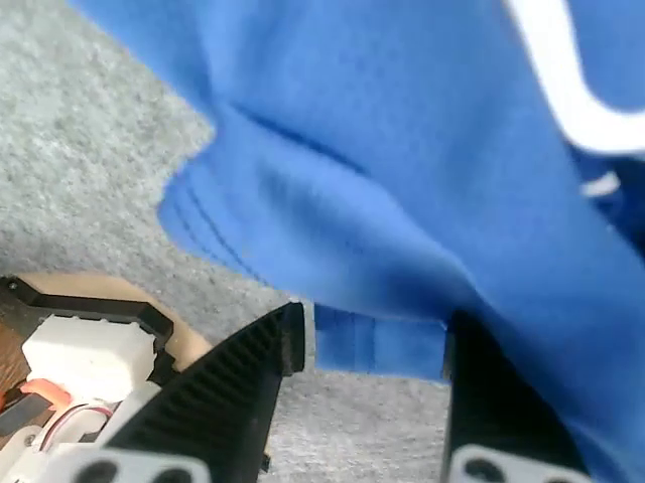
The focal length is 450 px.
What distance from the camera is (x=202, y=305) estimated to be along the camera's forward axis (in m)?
0.156

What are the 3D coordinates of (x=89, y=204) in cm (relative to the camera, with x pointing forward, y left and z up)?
(13.8, 7.3, 1.1)

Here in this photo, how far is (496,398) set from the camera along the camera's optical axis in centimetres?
9.0

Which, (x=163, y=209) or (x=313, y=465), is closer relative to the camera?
(x=163, y=209)

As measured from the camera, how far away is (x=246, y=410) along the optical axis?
0.302ft

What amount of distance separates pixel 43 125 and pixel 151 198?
3.3 centimetres

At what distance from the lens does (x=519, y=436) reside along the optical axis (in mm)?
81

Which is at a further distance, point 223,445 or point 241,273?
point 241,273

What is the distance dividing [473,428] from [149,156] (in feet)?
0.322

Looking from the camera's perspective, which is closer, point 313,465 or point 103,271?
point 103,271

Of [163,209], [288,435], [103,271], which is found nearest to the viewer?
[163,209]

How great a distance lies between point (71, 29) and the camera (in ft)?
0.325

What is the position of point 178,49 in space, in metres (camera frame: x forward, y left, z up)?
(0.090, 0.030, 0.038)

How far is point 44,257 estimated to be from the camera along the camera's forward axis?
16.5 centimetres

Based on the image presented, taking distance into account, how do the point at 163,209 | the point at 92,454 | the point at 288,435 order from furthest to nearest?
1. the point at 288,435
2. the point at 163,209
3. the point at 92,454

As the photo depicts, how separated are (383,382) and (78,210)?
11.2cm

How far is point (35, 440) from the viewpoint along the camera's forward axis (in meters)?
0.200

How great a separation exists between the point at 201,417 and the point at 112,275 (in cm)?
9.2

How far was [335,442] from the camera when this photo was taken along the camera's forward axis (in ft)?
0.635

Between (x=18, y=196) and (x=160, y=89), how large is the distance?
7.7 cm

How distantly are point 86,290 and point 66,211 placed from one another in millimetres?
47

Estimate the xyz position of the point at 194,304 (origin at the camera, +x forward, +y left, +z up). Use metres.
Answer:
(0.157, 0.048, -0.022)

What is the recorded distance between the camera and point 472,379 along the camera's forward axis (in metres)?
0.096
